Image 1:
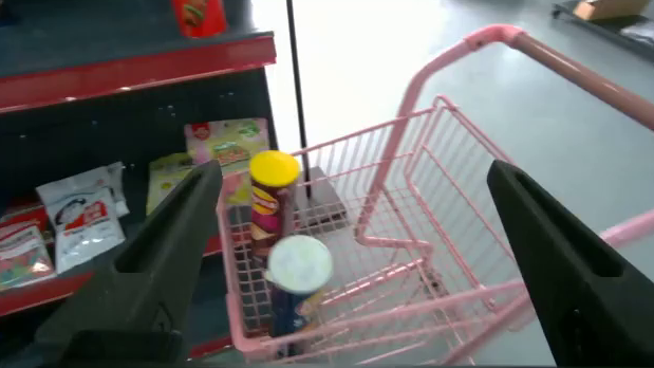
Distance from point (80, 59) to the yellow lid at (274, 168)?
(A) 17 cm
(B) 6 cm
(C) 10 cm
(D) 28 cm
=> (D) 28 cm
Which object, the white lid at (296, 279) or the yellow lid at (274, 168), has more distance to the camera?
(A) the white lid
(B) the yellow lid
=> (B) the yellow lid
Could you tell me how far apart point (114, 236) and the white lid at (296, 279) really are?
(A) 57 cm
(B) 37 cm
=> (A) 57 cm
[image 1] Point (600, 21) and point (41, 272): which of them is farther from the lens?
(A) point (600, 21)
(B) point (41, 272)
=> (A) point (600, 21)
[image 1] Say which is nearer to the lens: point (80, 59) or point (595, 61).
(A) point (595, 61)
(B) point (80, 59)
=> (B) point (80, 59)
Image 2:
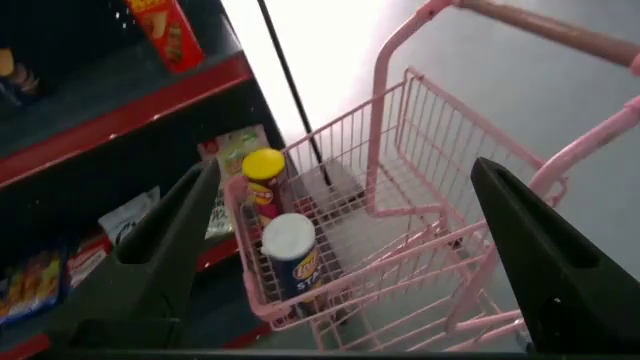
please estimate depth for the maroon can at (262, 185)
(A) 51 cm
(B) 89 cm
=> (A) 51 cm
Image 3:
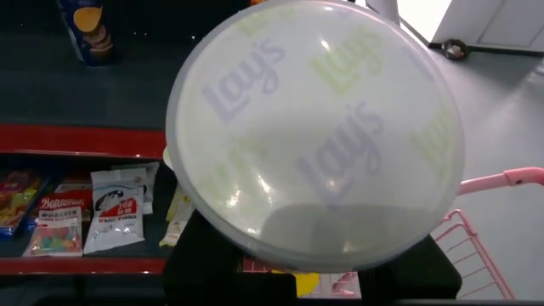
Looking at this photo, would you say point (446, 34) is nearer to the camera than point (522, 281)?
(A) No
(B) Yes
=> (A) No
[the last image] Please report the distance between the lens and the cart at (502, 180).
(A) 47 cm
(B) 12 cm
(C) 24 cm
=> (A) 47 cm
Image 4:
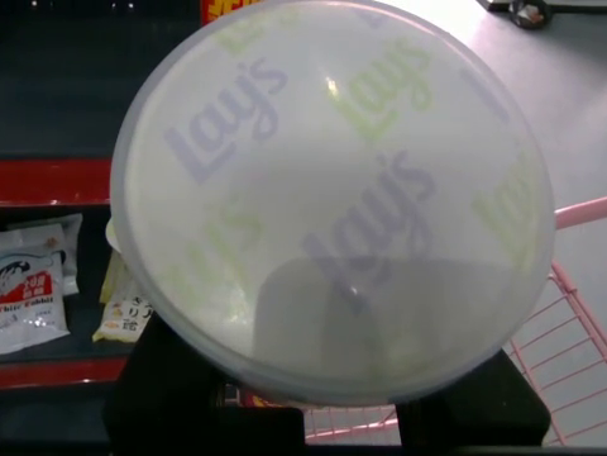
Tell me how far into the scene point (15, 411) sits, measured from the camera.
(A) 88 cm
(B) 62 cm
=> (A) 88 cm
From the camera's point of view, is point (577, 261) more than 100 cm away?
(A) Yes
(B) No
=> (A) Yes
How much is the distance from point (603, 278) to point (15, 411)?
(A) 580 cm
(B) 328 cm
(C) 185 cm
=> (C) 185 cm
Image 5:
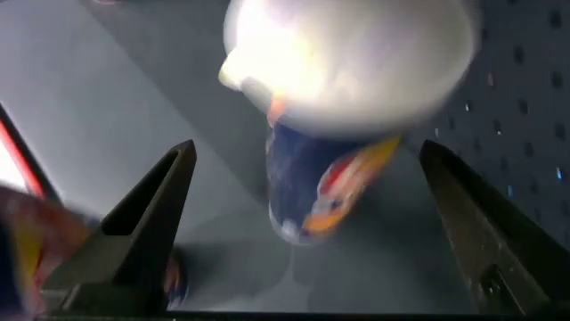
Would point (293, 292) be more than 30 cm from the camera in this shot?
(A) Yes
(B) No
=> (B) No
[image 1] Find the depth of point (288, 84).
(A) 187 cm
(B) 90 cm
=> (A) 187 cm
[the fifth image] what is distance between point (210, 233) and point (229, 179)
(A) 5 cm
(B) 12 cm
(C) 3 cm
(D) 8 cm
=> (A) 5 cm
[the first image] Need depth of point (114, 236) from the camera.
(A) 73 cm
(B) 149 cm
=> (A) 73 cm
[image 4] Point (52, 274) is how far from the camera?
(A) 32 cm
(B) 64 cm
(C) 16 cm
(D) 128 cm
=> (B) 64 cm
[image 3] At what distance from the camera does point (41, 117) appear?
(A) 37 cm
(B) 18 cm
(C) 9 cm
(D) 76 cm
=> (A) 37 cm
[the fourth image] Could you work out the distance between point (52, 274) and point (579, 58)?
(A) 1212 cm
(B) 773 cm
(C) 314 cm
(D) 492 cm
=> (C) 314 cm
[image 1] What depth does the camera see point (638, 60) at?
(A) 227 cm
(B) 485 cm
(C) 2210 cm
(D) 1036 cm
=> (A) 227 cm
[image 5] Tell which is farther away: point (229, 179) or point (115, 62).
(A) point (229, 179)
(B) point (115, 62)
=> (B) point (115, 62)
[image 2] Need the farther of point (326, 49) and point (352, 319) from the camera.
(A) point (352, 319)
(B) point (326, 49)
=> (B) point (326, 49)
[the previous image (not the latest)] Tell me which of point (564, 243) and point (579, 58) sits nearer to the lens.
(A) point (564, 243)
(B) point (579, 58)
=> (A) point (564, 243)
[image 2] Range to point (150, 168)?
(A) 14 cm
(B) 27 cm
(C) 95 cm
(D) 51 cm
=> (C) 95 cm
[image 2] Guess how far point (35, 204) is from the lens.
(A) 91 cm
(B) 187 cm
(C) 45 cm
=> (A) 91 cm
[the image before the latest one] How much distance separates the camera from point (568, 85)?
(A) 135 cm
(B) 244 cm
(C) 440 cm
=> (B) 244 cm
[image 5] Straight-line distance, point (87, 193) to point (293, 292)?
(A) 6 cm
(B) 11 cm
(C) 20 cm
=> (C) 20 cm
